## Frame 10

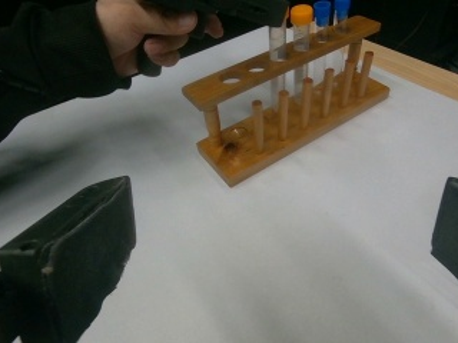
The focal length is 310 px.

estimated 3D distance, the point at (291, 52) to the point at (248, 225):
181mm
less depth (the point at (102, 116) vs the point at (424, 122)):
The point at (424, 122)
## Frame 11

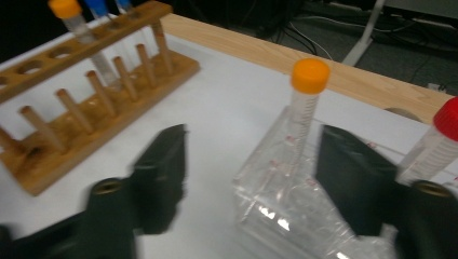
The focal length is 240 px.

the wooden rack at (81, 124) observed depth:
237mm
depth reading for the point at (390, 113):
269mm
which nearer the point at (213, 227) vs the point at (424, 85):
The point at (213, 227)
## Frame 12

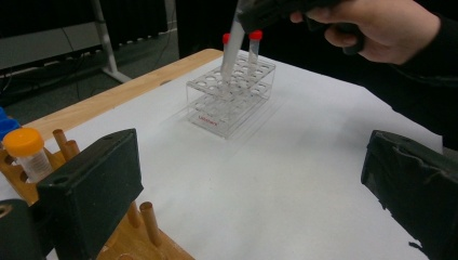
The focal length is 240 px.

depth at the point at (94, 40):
1598mm
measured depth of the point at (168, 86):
491mm
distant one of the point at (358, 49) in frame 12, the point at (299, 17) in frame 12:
The point at (358, 49) in frame 12
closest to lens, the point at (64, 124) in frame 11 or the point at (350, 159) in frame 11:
The point at (350, 159) in frame 11
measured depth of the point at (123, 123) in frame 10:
410mm
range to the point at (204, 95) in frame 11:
305mm
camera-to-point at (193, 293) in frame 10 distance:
241mm
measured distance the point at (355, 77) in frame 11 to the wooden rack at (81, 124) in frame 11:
358mm
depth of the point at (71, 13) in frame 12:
1726mm
